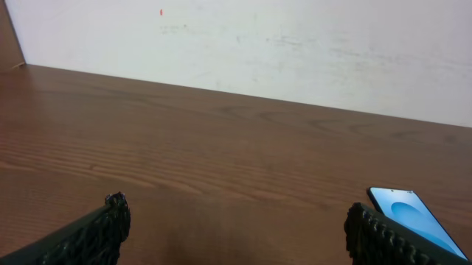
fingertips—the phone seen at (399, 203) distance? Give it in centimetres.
I'd put it at 34.1 cm.
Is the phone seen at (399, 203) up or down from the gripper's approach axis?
You'd move down.
